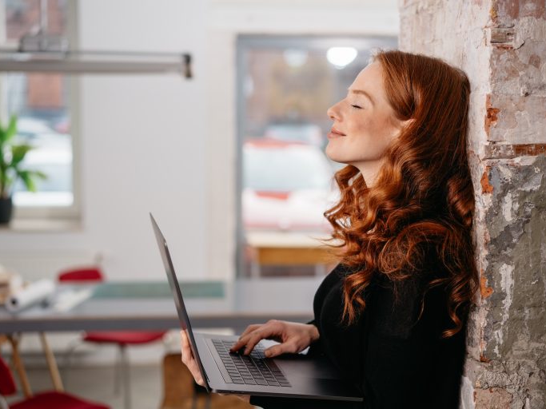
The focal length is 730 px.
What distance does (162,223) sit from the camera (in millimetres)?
5167

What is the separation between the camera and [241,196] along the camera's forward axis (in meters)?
5.50

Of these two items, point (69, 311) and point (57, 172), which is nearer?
point (69, 311)

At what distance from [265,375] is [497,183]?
59cm

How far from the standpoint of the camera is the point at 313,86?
5.81m

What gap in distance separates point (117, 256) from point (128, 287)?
1.14 metres

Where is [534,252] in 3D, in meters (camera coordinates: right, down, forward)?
(0.50, 0.09, 1.38)

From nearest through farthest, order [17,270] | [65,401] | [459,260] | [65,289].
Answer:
[459,260], [65,401], [65,289], [17,270]

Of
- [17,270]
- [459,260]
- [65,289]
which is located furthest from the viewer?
[17,270]

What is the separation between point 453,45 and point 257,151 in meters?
4.19

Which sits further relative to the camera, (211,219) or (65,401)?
(211,219)

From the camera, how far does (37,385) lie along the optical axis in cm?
485

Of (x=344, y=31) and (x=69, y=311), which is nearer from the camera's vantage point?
(x=69, y=311)

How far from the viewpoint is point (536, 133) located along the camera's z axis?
1377 millimetres

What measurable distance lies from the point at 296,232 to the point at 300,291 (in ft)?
6.68

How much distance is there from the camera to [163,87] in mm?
5108

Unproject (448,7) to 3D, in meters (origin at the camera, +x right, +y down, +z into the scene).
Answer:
(0.38, -0.43, 1.56)

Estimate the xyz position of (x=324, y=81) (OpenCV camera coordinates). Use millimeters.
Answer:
(416, -989, 5807)

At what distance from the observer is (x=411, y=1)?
177 centimetres

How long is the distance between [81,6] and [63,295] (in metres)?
2.24

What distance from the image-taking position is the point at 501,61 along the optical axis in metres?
1.36

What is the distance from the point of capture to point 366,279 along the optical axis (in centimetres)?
139

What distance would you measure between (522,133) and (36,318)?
2576 mm
